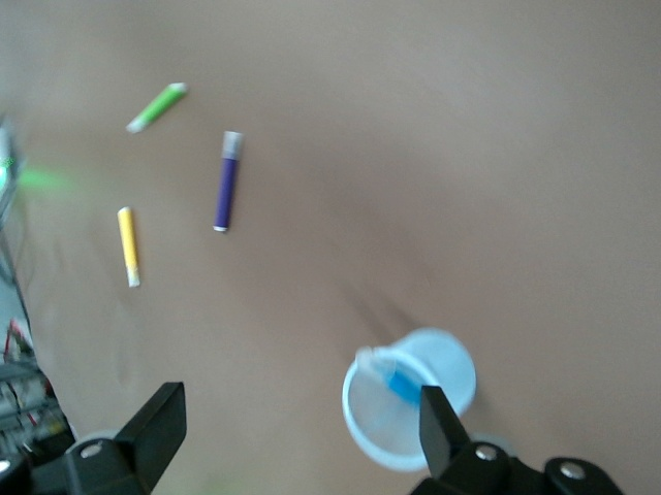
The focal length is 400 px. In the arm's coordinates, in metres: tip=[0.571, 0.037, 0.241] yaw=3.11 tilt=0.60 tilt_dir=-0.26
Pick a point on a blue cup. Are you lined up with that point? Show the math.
Blue cup: pixel (372, 433)
Where the gripper would land, going straight down: (466, 314)
Error right in the picture ~ -0.060 m
Error up in the picture ~ -0.094 m
Picture right, in the arm's axes = (cos(yaw), sin(yaw)) = (cos(3.11), sin(3.11)) = (-1.000, 0.032)
Picture up, in the arm's axes = (-sin(yaw), cos(yaw)) = (-0.032, -1.000)
Move = error right * picture right + error up * picture up = -0.060 * (-1.000, 0.032) + (-0.094) * (-0.032, -1.000) = (0.063, 0.092) m
New position = tip + move = (0.571, 0.037) + (0.063, 0.092) = (0.634, 0.129) m
Length of the move = sqrt(0.063**2 + 0.092**2) = 0.112 m
Lined up (within 0.02 m)? 0.112 >= 0.02, so no
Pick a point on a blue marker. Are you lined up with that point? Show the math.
Blue marker: pixel (398, 384)
Where the gripper would land, going straight down: (466, 314)
Error right in the picture ~ -0.037 m
Error up in the picture ~ -0.049 m
Picture right, in the arm's axes = (cos(yaw), sin(yaw)) = (cos(3.11), sin(3.11)) = (-1.000, 0.032)
Picture up, in the arm's axes = (-sin(yaw), cos(yaw)) = (-0.032, -1.000)
Move = error right * picture right + error up * picture up = -0.037 * (-1.000, 0.032) + (-0.049) * (-0.032, -1.000) = (0.039, 0.048) m
New position = tip + move = (0.571, 0.037) + (0.039, 0.048) = (0.610, 0.085) m
Length of the move = sqrt(0.039**2 + 0.048**2) = 0.062 m
Lined up (within 0.02 m)? 0.062 >= 0.02, so no
